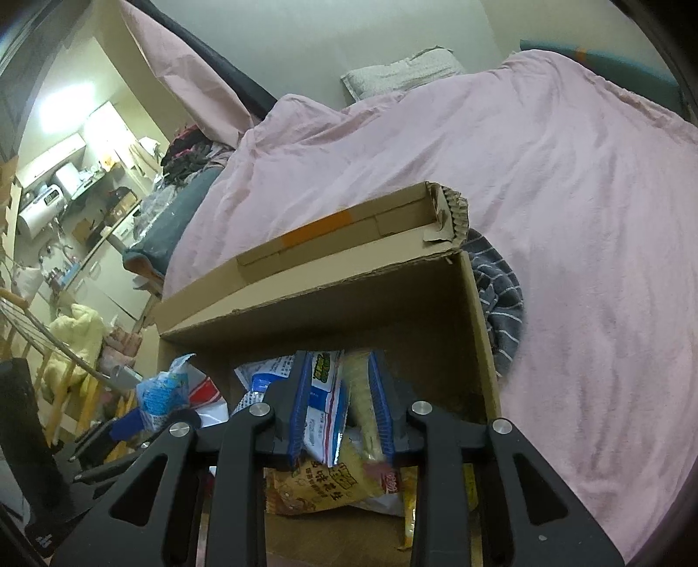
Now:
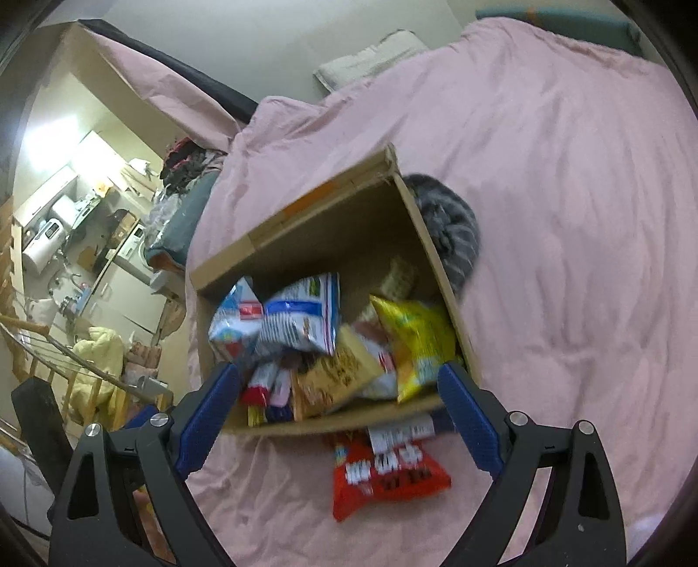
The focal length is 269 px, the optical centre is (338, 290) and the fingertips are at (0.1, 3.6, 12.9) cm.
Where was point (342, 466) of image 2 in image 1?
out of view
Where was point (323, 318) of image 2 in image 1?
[325, 414]
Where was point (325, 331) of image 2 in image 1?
[325, 433]
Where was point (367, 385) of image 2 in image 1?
[361, 501]
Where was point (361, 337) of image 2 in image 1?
[364, 454]
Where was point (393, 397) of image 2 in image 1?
[389, 514]
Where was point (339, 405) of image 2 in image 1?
[323, 510]
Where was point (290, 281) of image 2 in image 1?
[289, 348]
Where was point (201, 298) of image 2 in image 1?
[165, 343]
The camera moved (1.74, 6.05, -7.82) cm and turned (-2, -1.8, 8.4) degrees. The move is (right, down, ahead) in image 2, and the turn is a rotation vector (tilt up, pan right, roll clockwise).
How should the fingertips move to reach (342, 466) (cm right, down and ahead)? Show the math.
Match in image 1: out of view, so can't triangulate
Estimated depth: about 19.0 cm
Right of the camera: about 0.4 cm
Down from the camera: about 14.7 cm
From the fingertips = (right, down, depth) - fingertips = (0.4, 14.7, 19.0) - (0.1, 3.6, 12.9) = (0.3, 11.1, 6.1) cm
Between the fingers? no
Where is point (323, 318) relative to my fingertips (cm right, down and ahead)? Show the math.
Match in image 1: (325, 414)
Lens distortion: too large to triangulate
Estimated depth: about 26.3 cm
Right of the camera = (x - centre x) * depth / focal length = (323 - 338) * 26.3 / 269 = -1.5 cm
Down from the camera = (y - centre y) * depth / focal length = (318 - 290) * 26.3 / 269 = 2.7 cm
From the fingertips = (right, down, depth) - fingertips = (-1.5, 2.7, 26.3) - (0.1, 3.6, 12.9) = (-1.6, -0.9, 13.4) cm
Between the fingers? no
